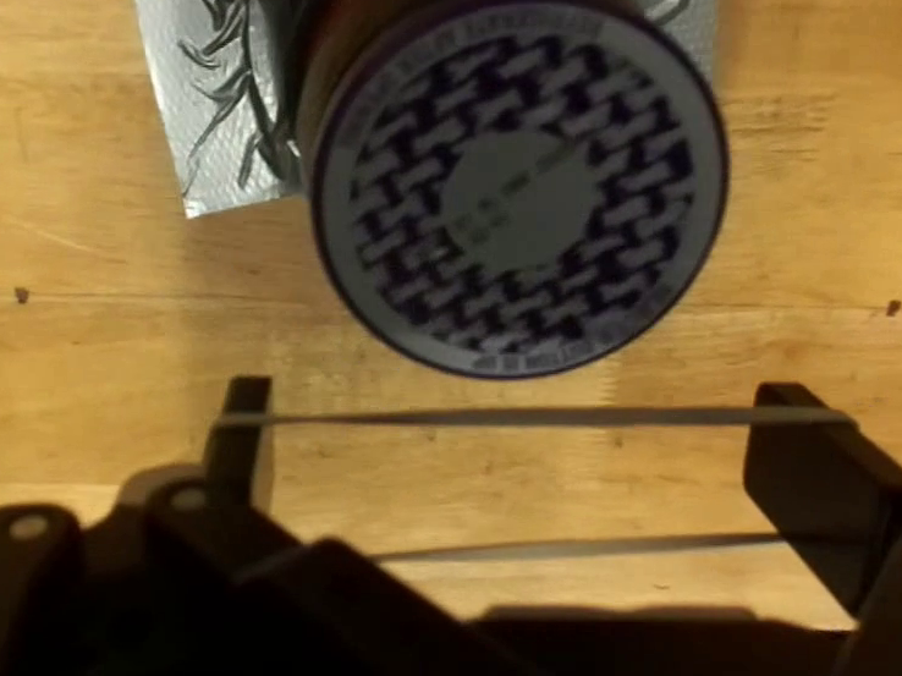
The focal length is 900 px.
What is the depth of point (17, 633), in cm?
9.0
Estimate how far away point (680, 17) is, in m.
0.255
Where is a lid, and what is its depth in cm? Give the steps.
Pixel: (517, 186)
Edges: (311, 179), (726, 179)
Span in pixels = 726 - 311 = 415 px
Physical span ≈ 6.4 cm
Depth = focal length × physical span / span in pixels = 900 × 6.4 / 415 = 13.9 cm
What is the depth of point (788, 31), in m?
0.258
